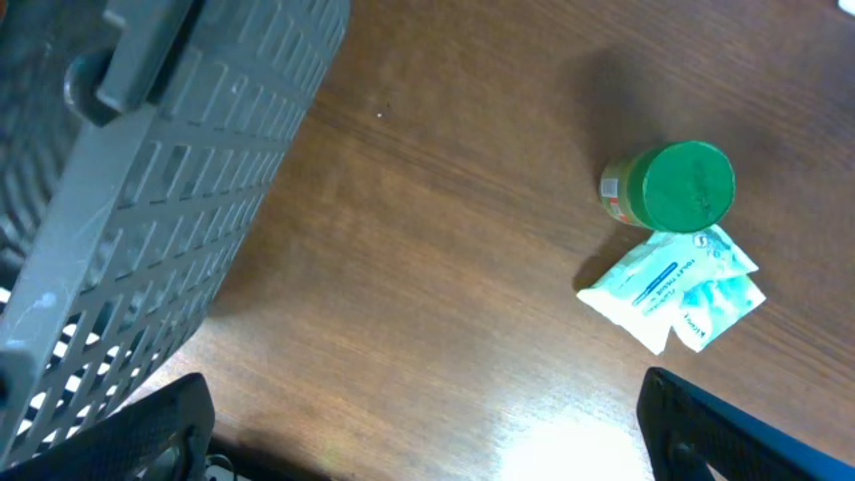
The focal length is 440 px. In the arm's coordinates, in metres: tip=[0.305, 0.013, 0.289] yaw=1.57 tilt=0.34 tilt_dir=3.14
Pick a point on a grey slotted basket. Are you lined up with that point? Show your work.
Grey slotted basket: at (170, 171)
Spot straight below the gripper: (428, 241)
Gap right in the picture ~ -0.110 m
Gap up in the picture ~ 0.052 m
Picture right, in the arm's axes = (cos(yaw), sin(yaw)) = (cos(1.57), sin(1.57)) = (0.001, 1.000)
Picture up, in the arm's axes = (-sin(yaw), cos(yaw)) = (-1.000, 0.001)
Move = gap right * picture right + gap up * picture up = -0.110 * (0.001, 1.000) + 0.052 * (-1.000, 0.001) = (-0.052, -0.110) m
Goal = tip + move = (0.305, 0.013) + (-0.052, -0.110) = (0.253, -0.097) m
Length of the move = sqrt((-0.052)**2 + (-0.110)**2) = 0.122 m
Lined up (within 0.02 m)? 0.122 >= 0.02, so no
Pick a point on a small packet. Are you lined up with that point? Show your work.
Small packet: at (677, 286)
Spot straight below the gripper: (428, 241)
Gap right in the picture ~ 0.206 m
Gap up in the picture ~ -0.030 m
Picture right, in the arm's axes = (cos(yaw), sin(yaw)) = (cos(1.57), sin(1.57)) = (0.001, 1.000)
Picture up, in the arm's axes = (-sin(yaw), cos(yaw)) = (-1.000, 0.001)
Move = gap right * picture right + gap up * picture up = 0.206 * (0.001, 1.000) + (-0.030) * (-1.000, 0.001) = (0.030, 0.206) m
Goal = tip + move = (0.305, 0.013) + (0.030, 0.206) = (0.335, 0.219) m
Length of the move = sqrt(0.030**2 + 0.206**2) = 0.208 m
Lined up (within 0.02 m)? 0.208 >= 0.02, so no
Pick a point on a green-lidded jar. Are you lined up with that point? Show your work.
Green-lidded jar: at (669, 187)
Spot straight below the gripper: (428, 241)
Gap right in the picture ~ 0.170 m
Gap up in the picture ~ 0.050 m
Picture right, in the arm's axes = (cos(yaw), sin(yaw)) = (cos(1.57), sin(1.57)) = (0.001, 1.000)
Picture up, in the arm's axes = (-sin(yaw), cos(yaw)) = (-1.000, 0.001)
Move = gap right * picture right + gap up * picture up = 0.170 * (0.001, 1.000) + 0.050 * (-1.000, 0.001) = (-0.050, 0.170) m
Goal = tip + move = (0.305, 0.013) + (-0.050, 0.170) = (0.255, 0.183) m
Length of the move = sqrt((-0.050)**2 + 0.170**2) = 0.177 m
Lined up (within 0.02 m)? 0.177 >= 0.02, so no
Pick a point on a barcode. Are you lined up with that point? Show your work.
Barcode: at (609, 182)
Spot straight below the gripper: (428, 241)
Gap right in the picture ~ 0.150 m
Gap up in the picture ~ 0.055 m
Picture right, in the arm's axes = (cos(yaw), sin(yaw)) = (cos(1.57), sin(1.57)) = (0.001, 1.000)
Picture up, in the arm's axes = (-sin(yaw), cos(yaw)) = (-1.000, 0.001)
Move = gap right * picture right + gap up * picture up = 0.150 * (0.001, 1.000) + 0.055 * (-1.000, 0.001) = (-0.055, 0.150) m
Goal = tip + move = (0.305, 0.013) + (-0.055, 0.150) = (0.250, 0.163) m
Length of the move = sqrt((-0.055)**2 + 0.150**2) = 0.160 m
Lined up (within 0.02 m)? 0.160 >= 0.02, so no
